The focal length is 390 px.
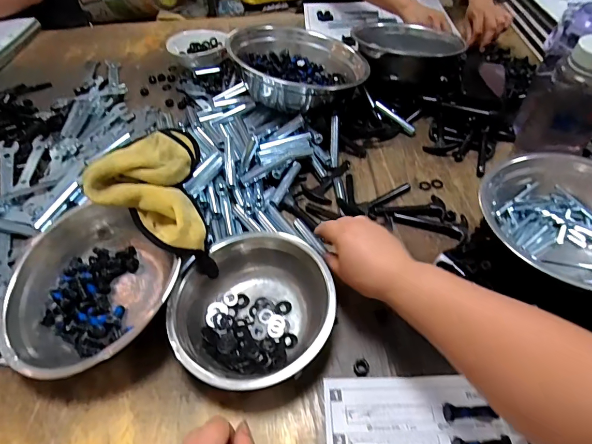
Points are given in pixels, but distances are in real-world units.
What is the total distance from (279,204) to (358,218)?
0.16 m

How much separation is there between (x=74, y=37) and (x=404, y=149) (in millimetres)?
909

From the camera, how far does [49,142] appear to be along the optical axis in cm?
71.1

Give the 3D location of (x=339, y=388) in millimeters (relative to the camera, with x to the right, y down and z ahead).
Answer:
(47, 180, 415)

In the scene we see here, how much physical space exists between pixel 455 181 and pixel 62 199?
2.037 feet

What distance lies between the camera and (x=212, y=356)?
17.22 inches

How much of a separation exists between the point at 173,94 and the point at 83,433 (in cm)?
65.2

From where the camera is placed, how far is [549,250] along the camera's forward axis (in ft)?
1.59

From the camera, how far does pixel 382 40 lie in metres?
0.81

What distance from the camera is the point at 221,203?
57.7 centimetres

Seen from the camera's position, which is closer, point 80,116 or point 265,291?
point 265,291

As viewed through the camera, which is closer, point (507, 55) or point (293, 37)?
point (293, 37)

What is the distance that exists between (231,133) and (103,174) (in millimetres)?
224

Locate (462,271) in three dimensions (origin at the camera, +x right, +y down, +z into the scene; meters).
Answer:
(0.216, 0.064, 0.500)

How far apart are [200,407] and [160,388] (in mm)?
52

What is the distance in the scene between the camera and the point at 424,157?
67.1 cm

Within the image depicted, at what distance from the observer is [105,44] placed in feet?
3.29

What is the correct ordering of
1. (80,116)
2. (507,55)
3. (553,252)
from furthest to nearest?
(507,55) > (80,116) > (553,252)

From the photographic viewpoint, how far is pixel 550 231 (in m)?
0.50

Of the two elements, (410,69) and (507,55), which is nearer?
(410,69)

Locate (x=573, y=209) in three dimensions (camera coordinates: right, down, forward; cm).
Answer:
(36.6, -1.7, 51.1)

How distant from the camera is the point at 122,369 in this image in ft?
1.47

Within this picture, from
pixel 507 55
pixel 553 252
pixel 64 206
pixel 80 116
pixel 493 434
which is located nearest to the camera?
pixel 493 434
